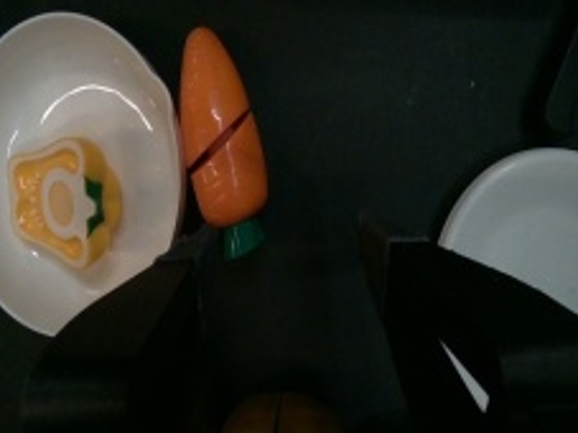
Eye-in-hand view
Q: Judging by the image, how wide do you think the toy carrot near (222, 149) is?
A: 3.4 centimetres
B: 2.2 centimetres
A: A
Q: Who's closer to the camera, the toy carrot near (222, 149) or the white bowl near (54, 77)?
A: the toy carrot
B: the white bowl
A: A
